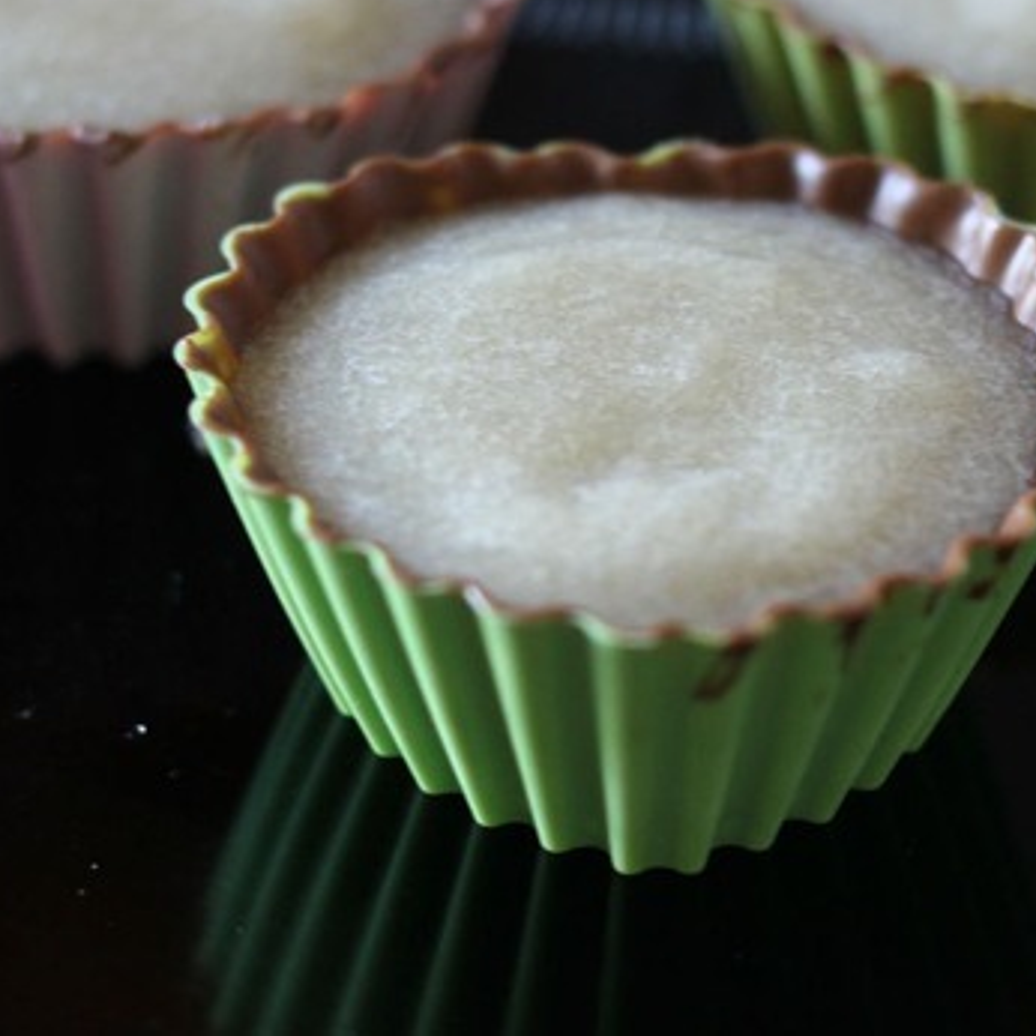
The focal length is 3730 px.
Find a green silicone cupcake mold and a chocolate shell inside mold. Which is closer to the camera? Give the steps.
Green silicone cupcake mold: pixel (582, 675), depth ≈ 25.5 cm
Chocolate shell inside mold: pixel (663, 172), depth ≈ 30.5 cm
Depths: 25.5 < 30.5
Answer: green silicone cupcake mold
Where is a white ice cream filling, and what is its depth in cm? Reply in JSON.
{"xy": [654, 405], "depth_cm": 27.2}
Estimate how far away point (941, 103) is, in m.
0.32
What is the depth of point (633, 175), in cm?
30.5
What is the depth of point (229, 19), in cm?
32.0
